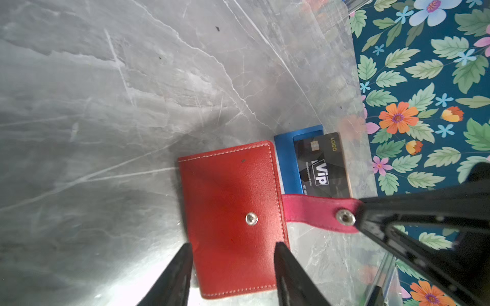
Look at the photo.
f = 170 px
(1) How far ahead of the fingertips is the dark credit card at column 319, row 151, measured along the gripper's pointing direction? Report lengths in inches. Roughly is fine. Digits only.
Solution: 5
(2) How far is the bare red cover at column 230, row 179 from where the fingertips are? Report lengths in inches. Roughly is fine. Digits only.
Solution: 2
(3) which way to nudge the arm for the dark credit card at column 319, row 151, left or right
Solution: right
